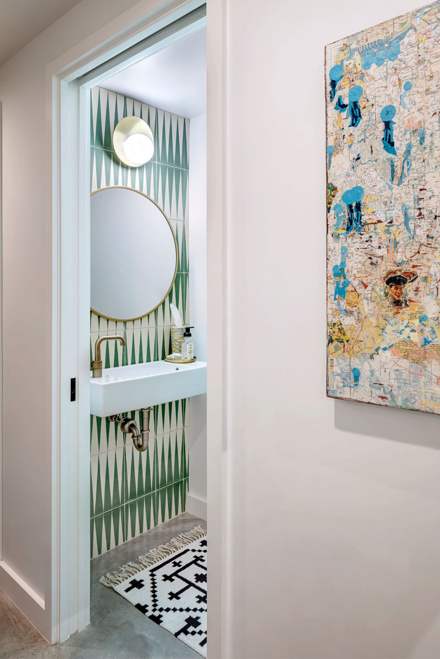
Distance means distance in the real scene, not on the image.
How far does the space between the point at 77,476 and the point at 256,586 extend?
103cm

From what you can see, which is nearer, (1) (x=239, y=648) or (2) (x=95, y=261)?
(1) (x=239, y=648)

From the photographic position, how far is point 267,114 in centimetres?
100

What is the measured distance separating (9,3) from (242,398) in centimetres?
163

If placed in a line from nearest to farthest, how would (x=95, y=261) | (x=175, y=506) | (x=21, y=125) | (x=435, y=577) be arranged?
(x=435, y=577) → (x=21, y=125) → (x=95, y=261) → (x=175, y=506)

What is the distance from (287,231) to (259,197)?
0.12 m

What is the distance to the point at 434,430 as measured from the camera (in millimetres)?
786

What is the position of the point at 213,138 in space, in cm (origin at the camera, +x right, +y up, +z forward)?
(-2, 49, 109)

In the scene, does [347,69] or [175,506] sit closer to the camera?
[347,69]

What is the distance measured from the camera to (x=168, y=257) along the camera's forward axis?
2.70m

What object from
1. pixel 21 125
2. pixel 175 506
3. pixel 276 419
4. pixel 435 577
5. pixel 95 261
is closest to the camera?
pixel 435 577

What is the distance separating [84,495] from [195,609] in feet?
2.45

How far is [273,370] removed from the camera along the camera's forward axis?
3.34ft

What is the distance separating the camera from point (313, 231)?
931 mm

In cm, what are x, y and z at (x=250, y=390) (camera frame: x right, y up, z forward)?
(8, -15, 106)

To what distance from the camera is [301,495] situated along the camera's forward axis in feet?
3.20

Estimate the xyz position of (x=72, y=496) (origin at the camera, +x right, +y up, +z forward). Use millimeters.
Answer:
(-617, -702, 1804)

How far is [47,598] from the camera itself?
177cm

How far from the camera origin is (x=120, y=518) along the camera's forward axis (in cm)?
248

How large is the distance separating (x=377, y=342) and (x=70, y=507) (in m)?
1.52

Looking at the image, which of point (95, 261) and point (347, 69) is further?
point (95, 261)

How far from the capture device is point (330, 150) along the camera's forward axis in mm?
877

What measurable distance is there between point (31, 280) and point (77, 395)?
54cm
